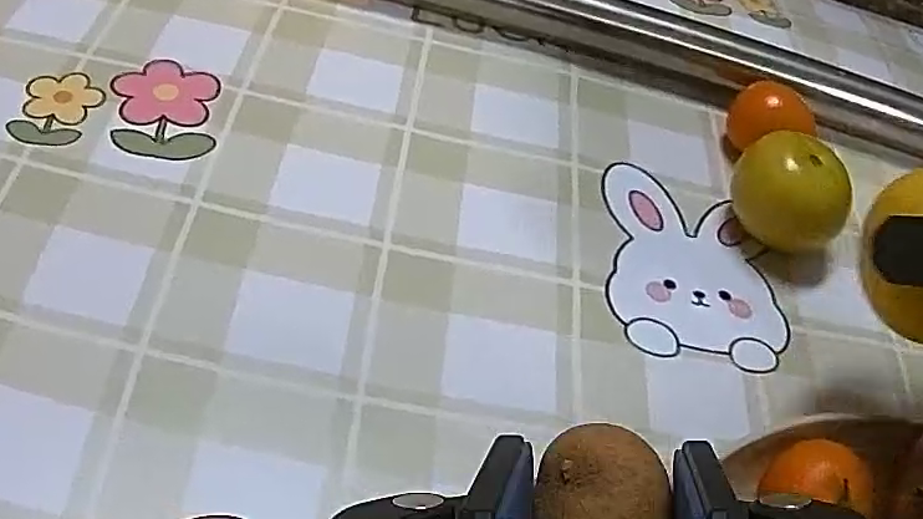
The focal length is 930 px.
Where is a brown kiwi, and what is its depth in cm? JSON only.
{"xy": [603, 507], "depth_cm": 13.0}
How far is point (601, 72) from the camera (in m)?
0.41
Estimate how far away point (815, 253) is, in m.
0.38
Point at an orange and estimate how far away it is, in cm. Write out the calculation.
Pixel: (770, 117)
Endpoints: (725, 123), (806, 102)
Size in pixels = √((806 - 725)² + (123 - 102)²) = 84 px
True size ≈ 3.6 cm
Distance = focal length × true size / size in pixels = 930 × 3.6 / 84 = 39.9 cm
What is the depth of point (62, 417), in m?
0.22
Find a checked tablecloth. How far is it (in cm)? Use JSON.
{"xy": [180, 244], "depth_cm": 27.3}
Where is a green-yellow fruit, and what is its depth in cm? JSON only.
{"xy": [789, 187], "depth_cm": 34.3}
